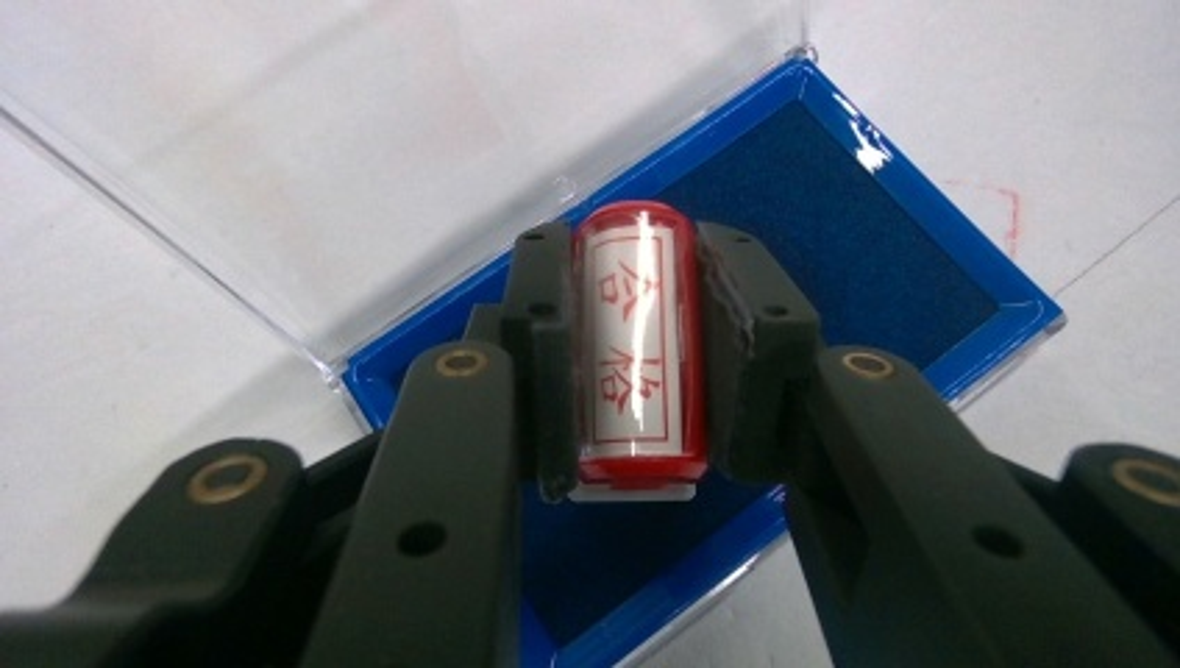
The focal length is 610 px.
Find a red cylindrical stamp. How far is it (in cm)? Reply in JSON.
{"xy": [641, 374], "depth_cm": 10.0}
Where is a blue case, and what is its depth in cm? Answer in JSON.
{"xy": [783, 168], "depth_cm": 14.0}
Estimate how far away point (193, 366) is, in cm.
15.2
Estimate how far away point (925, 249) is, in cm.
13.3
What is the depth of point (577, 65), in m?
0.17
